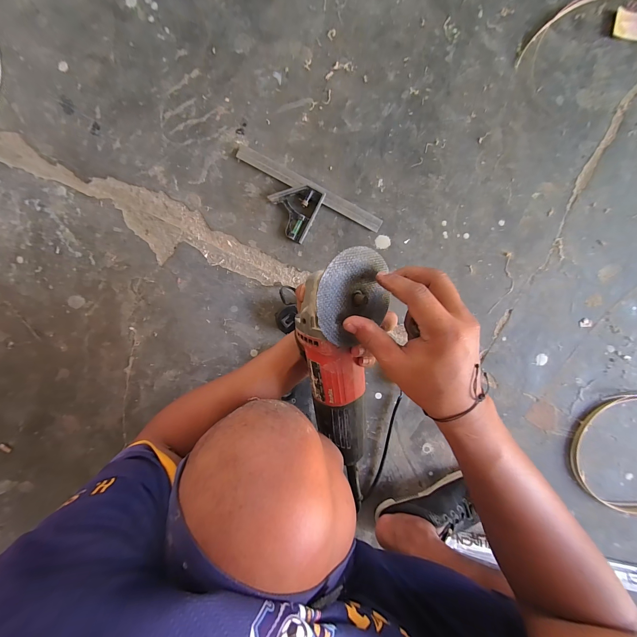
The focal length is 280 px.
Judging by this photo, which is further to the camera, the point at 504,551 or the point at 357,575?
the point at 357,575

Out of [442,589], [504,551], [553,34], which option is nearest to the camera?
[504,551]

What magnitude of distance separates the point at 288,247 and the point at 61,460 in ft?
2.295

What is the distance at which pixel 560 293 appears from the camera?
55.7cm

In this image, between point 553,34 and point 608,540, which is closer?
point 553,34

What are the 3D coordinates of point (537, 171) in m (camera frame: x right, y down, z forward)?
(0.422, -0.282, 0.537)

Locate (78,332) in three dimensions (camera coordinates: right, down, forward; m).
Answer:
(-0.512, 0.030, 0.596)

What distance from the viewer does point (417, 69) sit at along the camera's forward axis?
20.63 inches

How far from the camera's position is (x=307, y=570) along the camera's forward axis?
172mm

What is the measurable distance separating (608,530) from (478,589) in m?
0.505

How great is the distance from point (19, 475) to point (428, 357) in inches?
36.57

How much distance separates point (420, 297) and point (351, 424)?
0.585ft

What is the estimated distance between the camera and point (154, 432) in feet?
0.994

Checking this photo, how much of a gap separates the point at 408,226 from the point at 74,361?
75.6 cm

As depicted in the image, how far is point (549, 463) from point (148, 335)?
0.892m

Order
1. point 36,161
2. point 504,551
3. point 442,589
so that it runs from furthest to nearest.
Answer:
point 36,161
point 442,589
point 504,551

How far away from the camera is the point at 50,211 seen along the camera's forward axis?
0.573m

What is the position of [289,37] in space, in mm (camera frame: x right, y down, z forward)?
(-54, -530, 527)

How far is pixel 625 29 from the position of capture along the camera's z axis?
0.504m

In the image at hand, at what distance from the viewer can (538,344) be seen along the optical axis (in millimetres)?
575

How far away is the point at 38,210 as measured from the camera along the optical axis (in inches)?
22.50

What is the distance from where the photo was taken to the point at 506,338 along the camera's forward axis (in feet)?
1.868
